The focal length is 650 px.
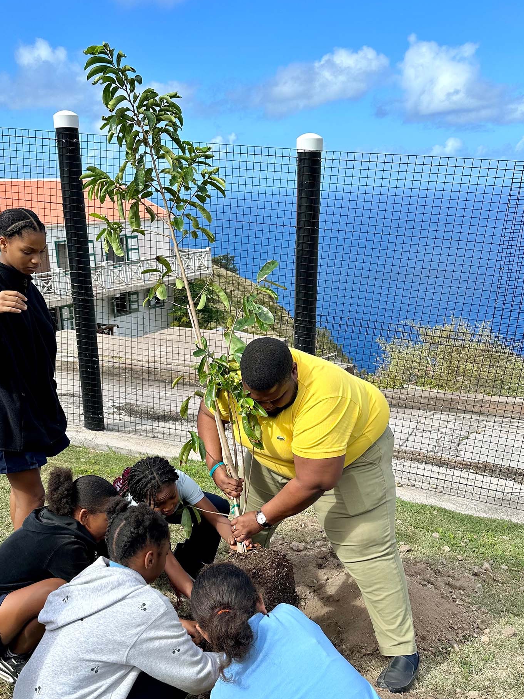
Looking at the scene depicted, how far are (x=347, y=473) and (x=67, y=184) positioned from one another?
3.56 m

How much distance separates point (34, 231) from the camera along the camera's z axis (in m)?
3.03

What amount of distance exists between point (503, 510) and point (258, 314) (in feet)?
9.30

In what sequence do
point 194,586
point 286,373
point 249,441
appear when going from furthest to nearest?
point 249,441
point 286,373
point 194,586

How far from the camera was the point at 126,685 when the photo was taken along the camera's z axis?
83.5 inches

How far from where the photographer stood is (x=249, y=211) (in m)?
5.20

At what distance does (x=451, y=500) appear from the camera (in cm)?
469

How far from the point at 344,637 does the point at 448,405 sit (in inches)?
166

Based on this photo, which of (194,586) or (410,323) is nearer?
(194,586)

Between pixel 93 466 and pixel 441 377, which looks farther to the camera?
pixel 441 377

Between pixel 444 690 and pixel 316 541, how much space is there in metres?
1.33

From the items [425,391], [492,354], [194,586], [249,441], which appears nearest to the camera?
[194,586]

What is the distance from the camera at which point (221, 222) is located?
17.9 feet

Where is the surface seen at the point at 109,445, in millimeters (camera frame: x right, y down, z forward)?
(-1326, 832, 5525)

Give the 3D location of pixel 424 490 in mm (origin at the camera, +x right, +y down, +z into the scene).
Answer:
(1240, 1075, 4926)

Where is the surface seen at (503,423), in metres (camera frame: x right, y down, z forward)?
(2.42, 0.75, 6.54)

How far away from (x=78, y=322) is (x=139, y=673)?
12.2 ft

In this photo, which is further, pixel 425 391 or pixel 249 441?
pixel 425 391

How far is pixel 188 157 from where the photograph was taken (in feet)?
9.41

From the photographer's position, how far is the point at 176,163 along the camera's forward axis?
2.81 meters

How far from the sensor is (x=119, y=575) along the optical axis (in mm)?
2105

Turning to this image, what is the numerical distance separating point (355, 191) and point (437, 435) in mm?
2561

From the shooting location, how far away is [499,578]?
146 inches
